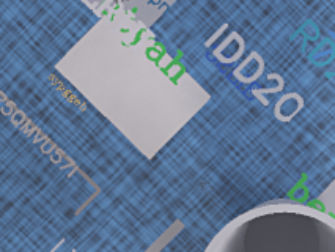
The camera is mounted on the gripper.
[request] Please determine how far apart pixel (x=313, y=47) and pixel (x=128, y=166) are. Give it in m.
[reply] 0.117 metres.
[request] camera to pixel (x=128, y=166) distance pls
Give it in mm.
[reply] 310 millimetres.
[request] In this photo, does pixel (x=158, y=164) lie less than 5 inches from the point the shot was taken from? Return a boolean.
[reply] False
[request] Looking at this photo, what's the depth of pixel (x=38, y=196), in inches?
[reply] 12.6 inches.
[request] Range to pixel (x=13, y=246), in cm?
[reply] 32.2 centimetres.
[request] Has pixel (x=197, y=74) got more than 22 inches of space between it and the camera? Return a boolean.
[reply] False
